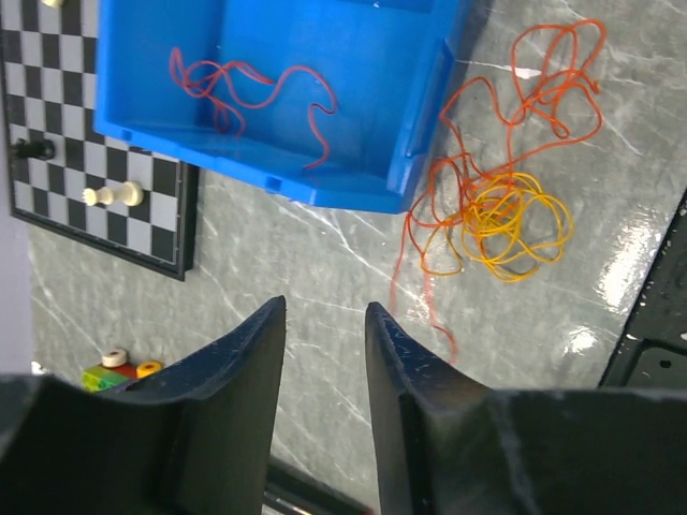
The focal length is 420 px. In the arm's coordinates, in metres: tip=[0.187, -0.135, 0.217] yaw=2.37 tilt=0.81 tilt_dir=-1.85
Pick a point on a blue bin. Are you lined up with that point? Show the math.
Blue bin: pixel (382, 53)
Spot straight below the gripper: (451, 239)
Gap right in the image ~ -0.060 m
Gap up in the image ~ 0.142 m
Image right, in the arm's axes = (cos(yaw), sin(yaw)) = (cos(2.37), sin(2.37)) = (-0.717, 0.697)
Image up, in the arm's axes = (-sin(yaw), cos(yaw)) = (-0.697, -0.717)
Move = gap right * image right + gap up * image up = -0.060 * (-0.717, 0.697) + 0.142 * (-0.697, -0.717) = (-0.056, -0.144) m
New position = tip + move = (0.187, -0.135) + (-0.056, -0.144) = (0.131, -0.279) m
Distance to move = sqrt((-0.056)**2 + (-0.144)**2) = 0.155 m
Lined up (within 0.02 m)? 0.155 >= 0.02, so no
